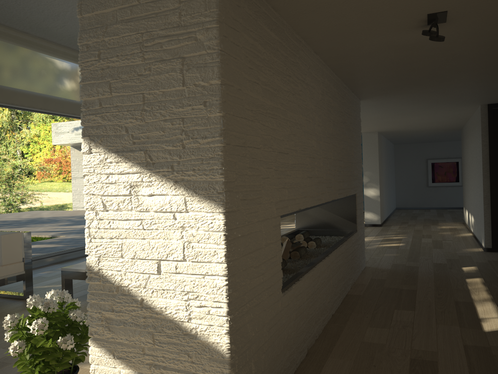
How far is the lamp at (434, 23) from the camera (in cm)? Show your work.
Endpoints: (434, 12), (434, 41)
True span ≈ 16.4 cm
Apparent span = 41 - 12 = 29 px
Focal length ≈ 430 px
Distance = focal length * true span / apparent span = 430 * 16.4 / 29 = 243.2 cm
